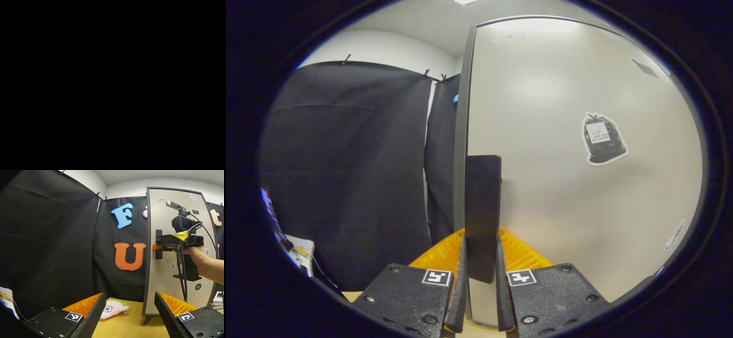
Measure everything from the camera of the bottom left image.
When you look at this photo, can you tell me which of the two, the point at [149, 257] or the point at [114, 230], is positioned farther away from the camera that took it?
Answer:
The point at [114, 230].
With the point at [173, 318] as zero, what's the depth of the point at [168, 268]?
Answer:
12.9 in.
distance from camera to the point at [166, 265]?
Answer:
15.7 in.
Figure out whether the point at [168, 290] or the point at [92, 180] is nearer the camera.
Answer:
The point at [168, 290].
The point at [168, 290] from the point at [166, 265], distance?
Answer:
5.5 in.
